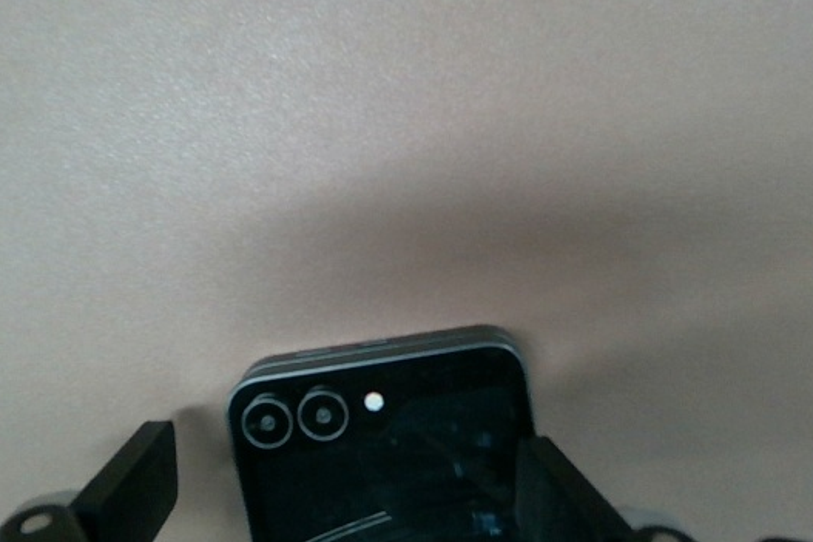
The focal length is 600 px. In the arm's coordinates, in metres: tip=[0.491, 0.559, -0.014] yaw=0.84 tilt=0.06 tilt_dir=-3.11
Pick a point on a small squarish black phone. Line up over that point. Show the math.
Small squarish black phone: at (389, 468)
Going straight down, the gripper lands at: (356, 440)
Error right in the picture ≈ 0.009 m
Error up in the picture ≈ 0.000 m
Picture right, in the arm's axes = (cos(yaw), sin(yaw)) = (cos(0.84), sin(0.84)) = (0.667, 0.745)
Picture up, in the arm's axes = (-sin(yaw), cos(yaw)) = (-0.745, 0.667)
Move = error right * picture right + error up * picture up = 0.009 * (0.667, 0.745) + 0.000 * (-0.745, 0.667) = (0.006, 0.007) m
Goal = tip + move = (0.491, 0.559) + (0.006, 0.007) = (0.497, 0.566) m
Length of the move = sqrt(0.006^2 + 0.007^2) = 0.009 m
Lined up already (within 0.02 m)? 0.009 < 0.02, so yes
